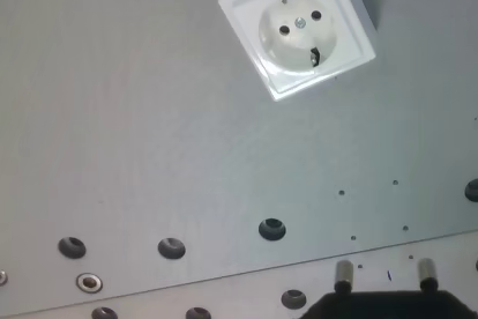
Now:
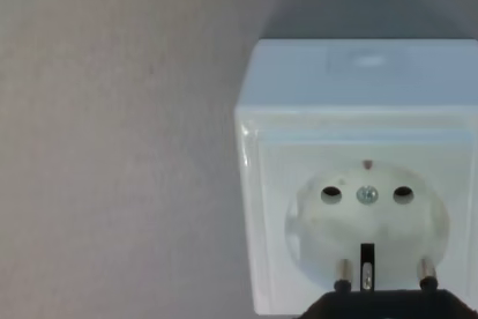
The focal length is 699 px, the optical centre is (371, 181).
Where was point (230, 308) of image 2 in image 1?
[281, 133]
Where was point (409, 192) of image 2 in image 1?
[319, 14]
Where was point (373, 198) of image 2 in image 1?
[303, 24]
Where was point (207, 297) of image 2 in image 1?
[267, 132]
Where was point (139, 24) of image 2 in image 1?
out of view
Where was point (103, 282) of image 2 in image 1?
[213, 144]
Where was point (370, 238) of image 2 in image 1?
[312, 45]
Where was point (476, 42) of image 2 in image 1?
out of view
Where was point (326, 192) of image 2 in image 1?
[282, 30]
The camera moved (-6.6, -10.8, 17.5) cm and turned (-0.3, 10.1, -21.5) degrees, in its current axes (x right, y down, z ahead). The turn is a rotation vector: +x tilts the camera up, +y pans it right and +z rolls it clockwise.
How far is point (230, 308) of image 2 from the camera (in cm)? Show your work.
In image 1: (281, 133)
Lens distortion: small
Without the rotation = (281, 133) rotated by (0.3, -10.1, 21.5) degrees = (180, 73)
Shift in y = 73 - 308 = -235 px
Pixels from centre = 73 - 181 = -108 px
Depth = (focal length * move down - pixels from centre * move ahead) / shift = (699 * (-10.8) - (-108) * 17.5) / (-235) = (-7549.2 - (-1890)) / (-235) = -5659.2 / (-235) = 24.1 cm
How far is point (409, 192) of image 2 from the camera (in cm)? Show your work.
In image 1: (319, 14)
Lens distortion: small
Without the rotation = (319, 14) rotated by (0.3, -10.1, 21.5) degrees = (263, -24)
Shift in y = -24 - 192 = -216 px
Pixels from centre = -24 - 181 = -205 px
Depth = (focal length * move down - pixels from centre * move ahead) / shift = (699 * (-10.8) - (-205) * 17.5) / (-216) = (-7549.2 - (-3587.5)) / (-216) = -3961.7 / (-216) = 18.3 cm
